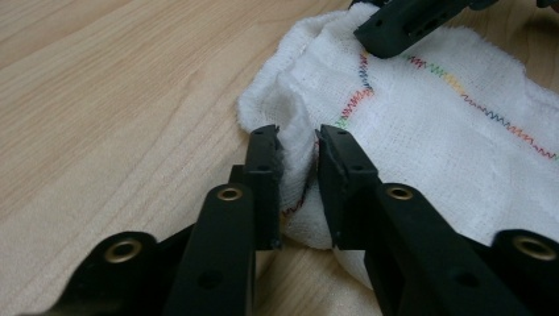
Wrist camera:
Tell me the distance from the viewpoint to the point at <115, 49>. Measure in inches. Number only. 5.0
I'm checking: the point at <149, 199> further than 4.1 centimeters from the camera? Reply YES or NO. YES.
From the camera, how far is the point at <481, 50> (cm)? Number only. 14.2
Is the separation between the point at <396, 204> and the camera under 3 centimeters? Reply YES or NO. NO.
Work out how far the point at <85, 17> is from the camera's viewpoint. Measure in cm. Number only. 13.1
